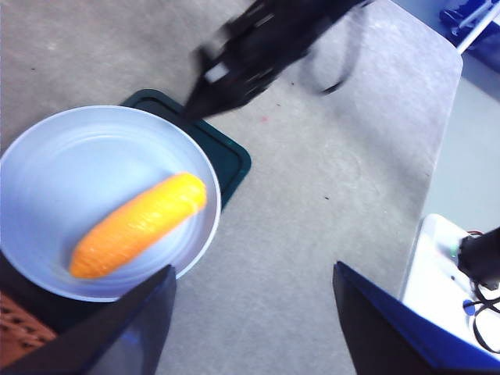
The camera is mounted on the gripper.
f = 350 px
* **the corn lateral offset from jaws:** 4 inches left
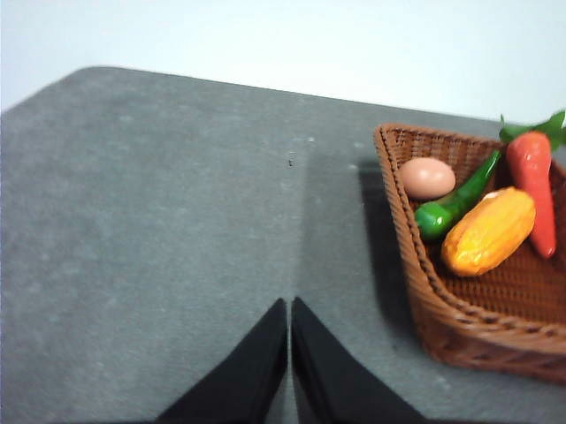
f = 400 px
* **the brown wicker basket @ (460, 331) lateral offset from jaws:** 3 inches right
